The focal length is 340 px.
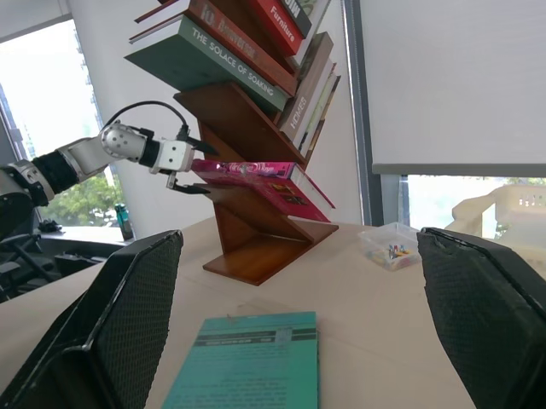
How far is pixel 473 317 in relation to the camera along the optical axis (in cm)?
7.4

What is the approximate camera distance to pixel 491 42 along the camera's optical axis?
70.6cm

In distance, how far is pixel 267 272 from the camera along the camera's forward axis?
0.63m

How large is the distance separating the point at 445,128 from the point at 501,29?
22.1cm

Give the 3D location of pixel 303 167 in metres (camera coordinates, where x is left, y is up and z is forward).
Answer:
(-0.068, 0.081, 0.699)

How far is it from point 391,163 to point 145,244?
0.92 meters

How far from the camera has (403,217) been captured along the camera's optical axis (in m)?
1.02

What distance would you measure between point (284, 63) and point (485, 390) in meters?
0.61

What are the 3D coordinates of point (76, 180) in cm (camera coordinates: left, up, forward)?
(29.8, 4.1, 51.4)

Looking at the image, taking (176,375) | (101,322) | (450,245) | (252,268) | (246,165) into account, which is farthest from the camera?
(252,268)

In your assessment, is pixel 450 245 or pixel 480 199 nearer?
pixel 450 245

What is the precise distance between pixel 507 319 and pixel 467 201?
0.62 m

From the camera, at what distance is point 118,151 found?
1.756 ft

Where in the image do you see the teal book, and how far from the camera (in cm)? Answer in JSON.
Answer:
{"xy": [246, 363], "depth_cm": 39.7}

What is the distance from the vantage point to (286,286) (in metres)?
0.58

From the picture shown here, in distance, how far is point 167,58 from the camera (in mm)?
494

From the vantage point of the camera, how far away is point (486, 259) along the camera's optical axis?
0.07m

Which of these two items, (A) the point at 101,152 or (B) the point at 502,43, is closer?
(A) the point at 101,152
